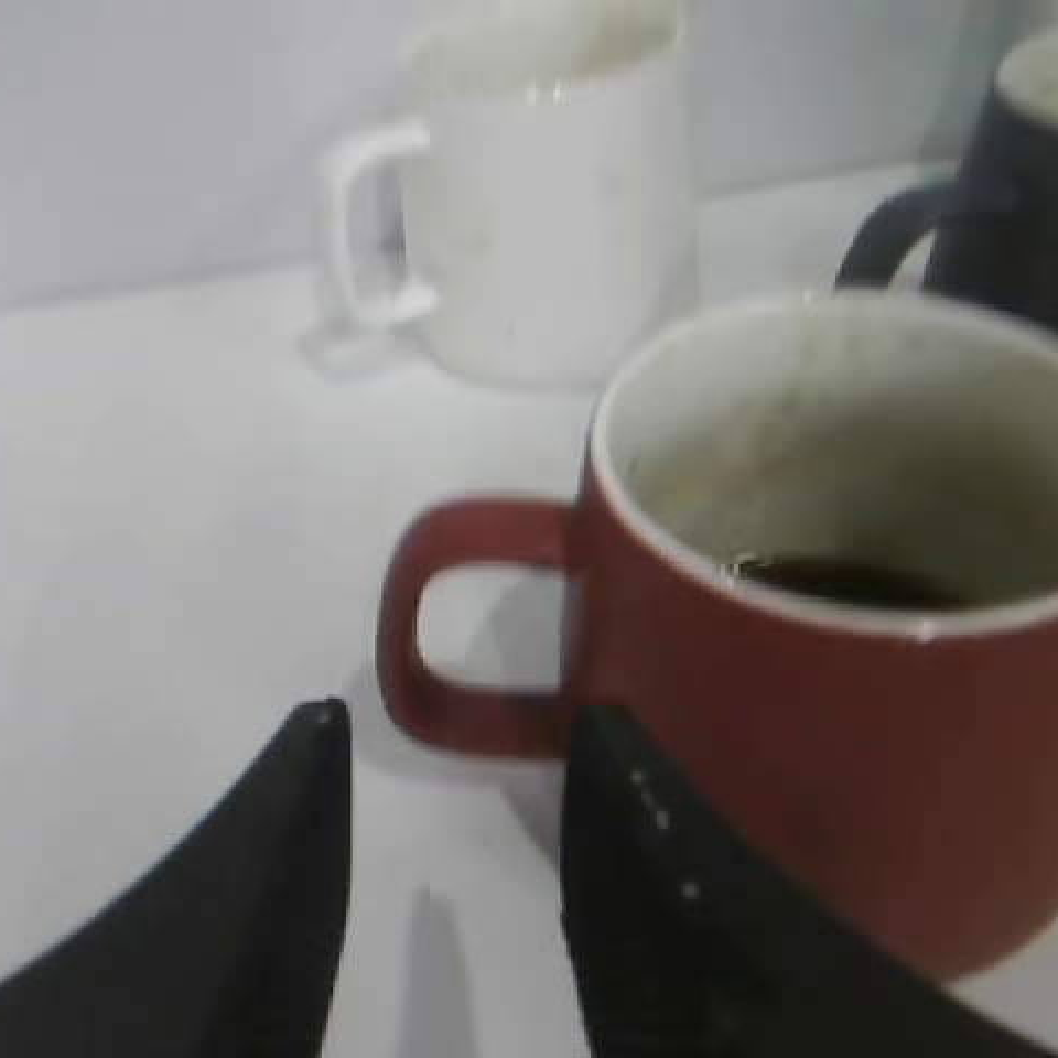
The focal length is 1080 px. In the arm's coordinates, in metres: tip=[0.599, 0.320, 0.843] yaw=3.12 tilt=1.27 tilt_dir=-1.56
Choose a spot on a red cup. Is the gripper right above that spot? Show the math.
Red cup: at (829, 752)
Going straight down, the gripper lands: below the image
Error right in the image ≈ 0.046 m
Error up in the image ≈ 0.014 m
Image right, in the arm's axes = (cos(yaw), sin(yaw)) = (cos(3.12), sin(3.12)) = (-1.000, 0.022)
Image up, in the arm's axes = (-sin(yaw), cos(yaw)) = (-0.022, -1.000)
Move = error right * image right + error up * image up = 0.046 * (-1.000, 0.022) + 0.014 * (-0.022, -1.000) = (-0.046, -0.013) m
Goal = tip + move = (0.599, 0.320) + (-0.046, -0.013) = (0.553, 0.307) m
Length of the move = sqrt((-0.046)^2 + (-0.013)^2) = 0.048 m
Lined up (within 0.02 m)? 0.048 >= 0.02, so no
